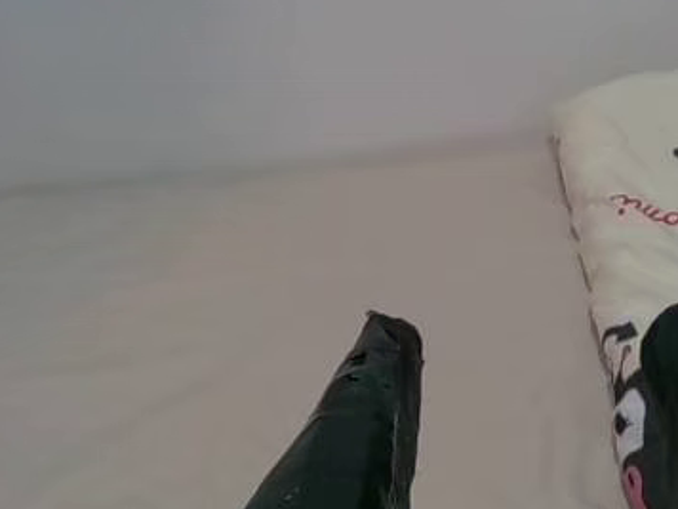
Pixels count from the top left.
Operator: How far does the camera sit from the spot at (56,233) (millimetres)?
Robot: It's roughly 943 mm from the lens.
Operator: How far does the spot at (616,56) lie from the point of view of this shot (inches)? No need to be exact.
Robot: I'd estimate 34 in.
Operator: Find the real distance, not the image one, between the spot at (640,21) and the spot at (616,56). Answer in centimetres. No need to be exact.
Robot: Around 5 cm, point to point.
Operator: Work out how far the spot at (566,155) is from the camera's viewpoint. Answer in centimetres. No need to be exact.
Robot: Depth: 78 cm.
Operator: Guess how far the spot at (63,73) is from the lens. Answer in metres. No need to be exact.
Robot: About 0.94 m.
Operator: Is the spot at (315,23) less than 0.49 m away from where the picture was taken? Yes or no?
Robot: no
